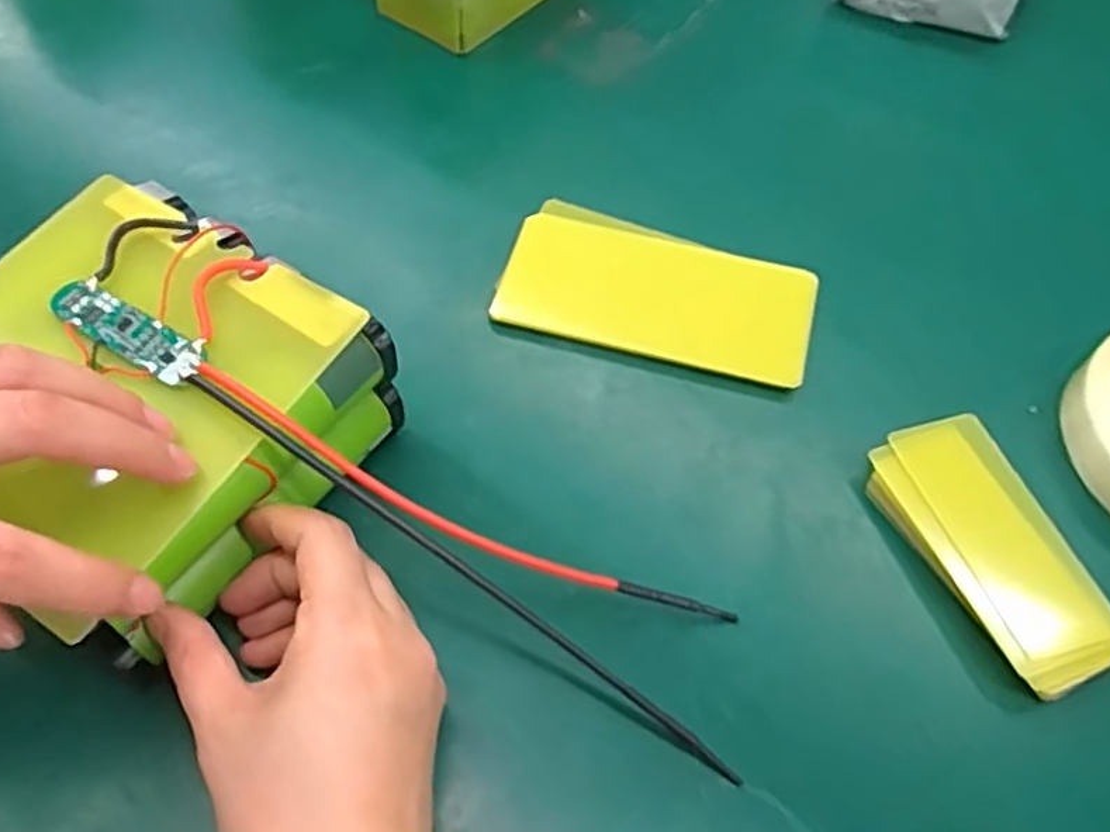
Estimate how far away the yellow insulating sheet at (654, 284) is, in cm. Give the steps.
Edges: (508, 259), (812, 330)
Physical span ≈ 14.8 cm
Span in pixels = √((812 - 508)² + (330 - 259)²) = 312 px
Focal length ≈ 860 px
Depth = focal length × physical span / span in pixels = 860 × 14.8 / 312 = 40.8 cm
